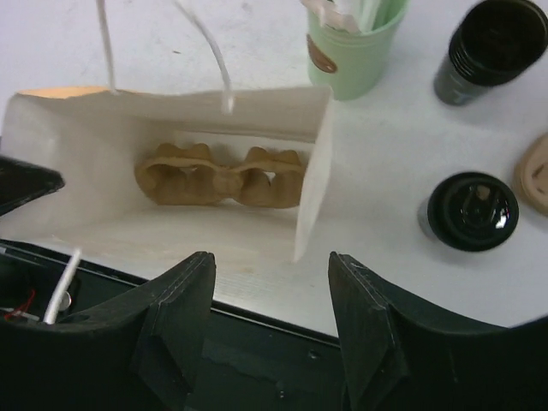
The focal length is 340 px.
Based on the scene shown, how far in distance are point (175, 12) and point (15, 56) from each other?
28.5 centimetres

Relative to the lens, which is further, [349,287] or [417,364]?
[349,287]

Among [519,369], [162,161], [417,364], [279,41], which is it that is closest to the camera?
[519,369]

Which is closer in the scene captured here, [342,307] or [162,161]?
[342,307]

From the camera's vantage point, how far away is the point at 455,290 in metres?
0.441

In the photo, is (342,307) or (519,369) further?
(342,307)

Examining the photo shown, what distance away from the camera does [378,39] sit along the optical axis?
13.75 inches

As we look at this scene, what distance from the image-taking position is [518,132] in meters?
0.454

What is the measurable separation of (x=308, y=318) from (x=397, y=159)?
0.252 metres

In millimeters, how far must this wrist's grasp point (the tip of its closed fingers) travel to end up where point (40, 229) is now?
222

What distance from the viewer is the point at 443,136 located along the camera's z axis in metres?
0.465

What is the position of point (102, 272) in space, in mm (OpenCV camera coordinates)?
(-255, 102, 501)

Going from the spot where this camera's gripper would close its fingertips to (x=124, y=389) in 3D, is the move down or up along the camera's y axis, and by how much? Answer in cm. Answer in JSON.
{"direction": "down", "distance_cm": 1.7}

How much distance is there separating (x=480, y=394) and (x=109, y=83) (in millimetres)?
601

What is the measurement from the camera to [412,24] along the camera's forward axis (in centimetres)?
49.0

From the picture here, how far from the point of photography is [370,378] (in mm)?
92

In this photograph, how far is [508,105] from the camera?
459mm

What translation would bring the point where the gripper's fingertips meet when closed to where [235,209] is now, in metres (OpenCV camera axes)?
(-0.046, -0.012, 0.305)

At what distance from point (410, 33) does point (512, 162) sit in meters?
0.231

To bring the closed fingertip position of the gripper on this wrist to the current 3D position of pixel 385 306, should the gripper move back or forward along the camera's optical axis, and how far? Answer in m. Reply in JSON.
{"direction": "back", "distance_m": 0.064}

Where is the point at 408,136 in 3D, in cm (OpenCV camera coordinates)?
(19.0, -9.5, 47.1)

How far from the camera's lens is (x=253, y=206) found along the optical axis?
44.8 cm

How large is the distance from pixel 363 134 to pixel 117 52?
41.2 cm

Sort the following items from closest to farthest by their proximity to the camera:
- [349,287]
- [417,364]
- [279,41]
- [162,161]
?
[417,364] < [349,287] < [162,161] < [279,41]

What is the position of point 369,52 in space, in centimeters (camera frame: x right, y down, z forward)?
(10.7, -16.7, 36.9)

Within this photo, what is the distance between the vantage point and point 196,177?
17.28 inches

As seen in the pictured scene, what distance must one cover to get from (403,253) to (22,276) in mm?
549
